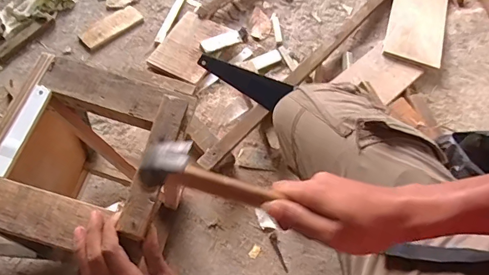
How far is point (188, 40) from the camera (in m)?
0.975
